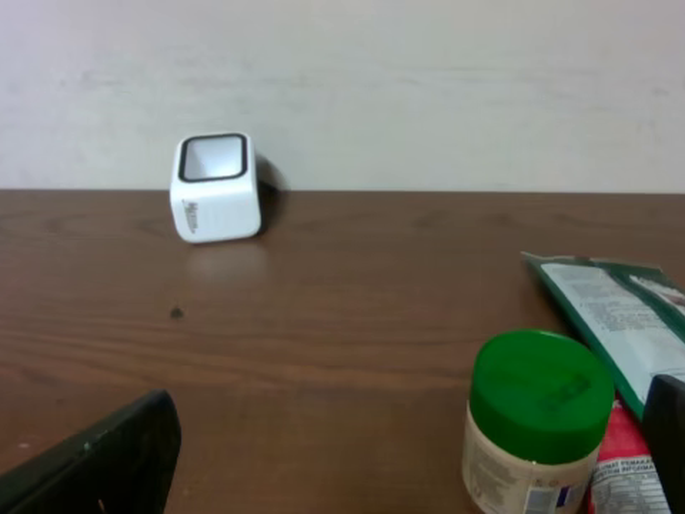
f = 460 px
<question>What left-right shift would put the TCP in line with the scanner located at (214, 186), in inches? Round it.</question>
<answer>Something like 8 inches to the left.</answer>
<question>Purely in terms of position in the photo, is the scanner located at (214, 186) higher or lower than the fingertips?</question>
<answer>The scanner located at (214, 186) is higher in the photo.</answer>
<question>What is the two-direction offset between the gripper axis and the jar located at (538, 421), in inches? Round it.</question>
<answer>Go 2 inches to the right and 3 inches down.</answer>
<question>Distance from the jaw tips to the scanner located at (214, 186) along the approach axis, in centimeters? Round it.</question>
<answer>Still 39 centimeters.</answer>
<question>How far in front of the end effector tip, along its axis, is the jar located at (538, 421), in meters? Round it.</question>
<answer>0.08 meters or so.</answer>
